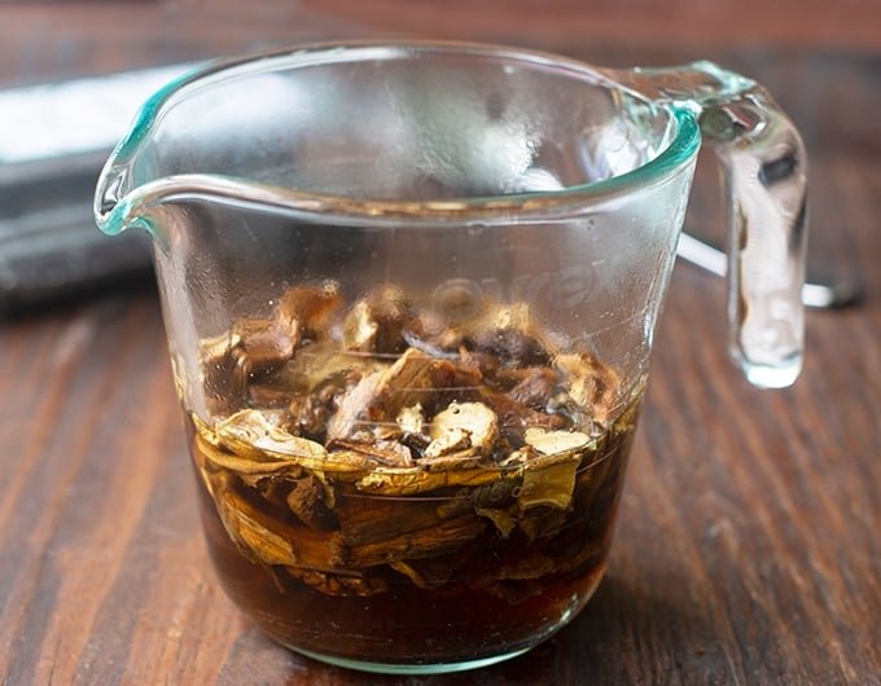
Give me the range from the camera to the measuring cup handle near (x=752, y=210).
414 millimeters
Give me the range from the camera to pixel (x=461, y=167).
440 millimeters
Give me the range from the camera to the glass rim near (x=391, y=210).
350 millimeters
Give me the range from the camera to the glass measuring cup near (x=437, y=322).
386 millimeters
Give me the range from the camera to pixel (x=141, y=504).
468 millimeters
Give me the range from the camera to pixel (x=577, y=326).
381 millimeters
